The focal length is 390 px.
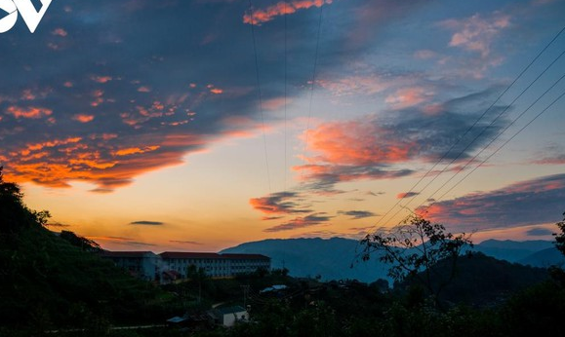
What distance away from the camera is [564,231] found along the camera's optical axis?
2953 cm

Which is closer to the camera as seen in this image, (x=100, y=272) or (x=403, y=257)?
(x=403, y=257)

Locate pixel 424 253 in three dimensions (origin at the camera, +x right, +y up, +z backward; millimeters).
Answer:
(9482, -5734, -26889)

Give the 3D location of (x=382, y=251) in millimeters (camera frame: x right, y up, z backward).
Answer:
(6911, -5851, -27909)

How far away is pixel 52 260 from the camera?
62.4 meters

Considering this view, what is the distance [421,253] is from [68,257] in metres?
64.1

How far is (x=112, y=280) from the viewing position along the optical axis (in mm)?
65217

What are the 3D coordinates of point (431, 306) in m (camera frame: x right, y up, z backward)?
(7.82, -7.28, -21.13)

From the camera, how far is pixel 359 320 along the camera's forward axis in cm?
1704

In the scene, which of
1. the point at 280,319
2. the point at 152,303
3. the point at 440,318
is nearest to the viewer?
the point at 440,318

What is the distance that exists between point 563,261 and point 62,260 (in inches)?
2719

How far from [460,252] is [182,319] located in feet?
115

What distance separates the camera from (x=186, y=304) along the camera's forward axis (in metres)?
69.5

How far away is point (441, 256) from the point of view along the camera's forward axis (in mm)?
27206

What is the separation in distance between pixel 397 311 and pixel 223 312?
51.1 metres

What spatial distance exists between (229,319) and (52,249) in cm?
3549

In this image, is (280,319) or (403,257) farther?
(403,257)

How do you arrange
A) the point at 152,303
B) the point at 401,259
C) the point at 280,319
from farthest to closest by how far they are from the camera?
the point at 152,303, the point at 401,259, the point at 280,319

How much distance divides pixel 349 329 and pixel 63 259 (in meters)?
65.2

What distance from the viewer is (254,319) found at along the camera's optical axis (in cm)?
2016

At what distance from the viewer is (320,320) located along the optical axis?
710 inches

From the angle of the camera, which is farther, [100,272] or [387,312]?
[100,272]

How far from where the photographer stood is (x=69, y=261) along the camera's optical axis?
2617 inches
